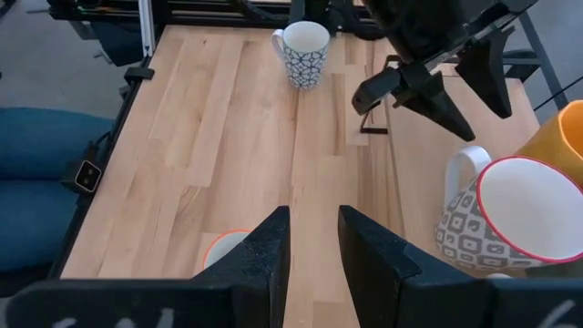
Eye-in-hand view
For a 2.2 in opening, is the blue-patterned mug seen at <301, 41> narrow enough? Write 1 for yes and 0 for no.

0

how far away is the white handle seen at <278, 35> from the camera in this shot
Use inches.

Maybe 21.4 in.

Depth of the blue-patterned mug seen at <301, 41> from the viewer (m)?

The camera is 0.556 m from the blue-patterned mug seen at <301, 41>.

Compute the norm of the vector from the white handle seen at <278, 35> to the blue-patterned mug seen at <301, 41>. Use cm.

Straight line: 4.5 cm.

